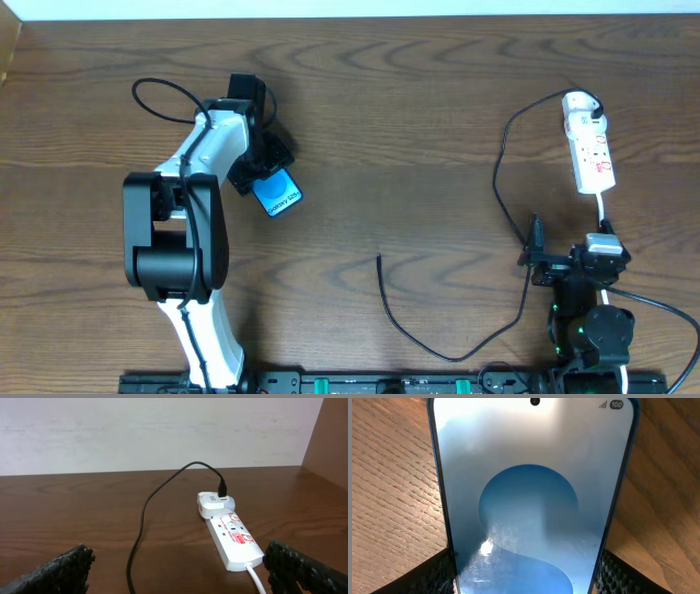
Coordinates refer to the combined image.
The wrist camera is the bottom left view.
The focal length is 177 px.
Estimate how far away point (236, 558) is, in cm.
27.1
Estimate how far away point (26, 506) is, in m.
0.43
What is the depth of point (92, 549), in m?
0.32
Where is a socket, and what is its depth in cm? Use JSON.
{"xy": [234, 538], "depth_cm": 30.3}
